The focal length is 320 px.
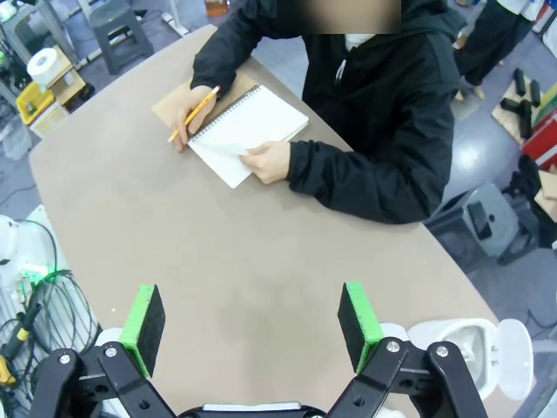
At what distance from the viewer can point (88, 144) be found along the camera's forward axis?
2.045 feet

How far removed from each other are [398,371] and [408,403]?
20.25 inches

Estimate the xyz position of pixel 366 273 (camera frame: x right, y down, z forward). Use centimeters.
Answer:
(15.4, 10.1, 53.8)

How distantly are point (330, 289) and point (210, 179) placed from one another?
300 mm

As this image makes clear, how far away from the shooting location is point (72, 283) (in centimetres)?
66.4

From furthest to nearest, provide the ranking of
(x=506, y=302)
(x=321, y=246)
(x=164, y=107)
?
(x=506, y=302) > (x=164, y=107) > (x=321, y=246)

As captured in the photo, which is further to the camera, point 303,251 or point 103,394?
point 303,251

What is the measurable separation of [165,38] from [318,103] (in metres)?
1.781

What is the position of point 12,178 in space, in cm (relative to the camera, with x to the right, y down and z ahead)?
(-174.7, -25.2, 153.9)

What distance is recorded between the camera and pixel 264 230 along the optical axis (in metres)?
0.563

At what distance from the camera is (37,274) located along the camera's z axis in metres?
0.628

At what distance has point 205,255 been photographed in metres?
0.549

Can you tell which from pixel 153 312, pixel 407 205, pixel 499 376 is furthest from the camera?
pixel 407 205

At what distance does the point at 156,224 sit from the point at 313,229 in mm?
292

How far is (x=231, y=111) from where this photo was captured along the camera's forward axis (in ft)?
2.092

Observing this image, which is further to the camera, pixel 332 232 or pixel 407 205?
pixel 332 232

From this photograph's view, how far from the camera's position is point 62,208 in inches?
22.69

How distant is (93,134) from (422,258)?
749 millimetres

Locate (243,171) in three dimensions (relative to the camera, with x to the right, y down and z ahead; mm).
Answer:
(-68, -86, 597)

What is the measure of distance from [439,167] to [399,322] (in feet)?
0.909

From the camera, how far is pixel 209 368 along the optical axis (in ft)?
1.601

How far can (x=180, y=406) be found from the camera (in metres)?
0.465

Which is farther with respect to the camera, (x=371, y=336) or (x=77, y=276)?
(x=77, y=276)
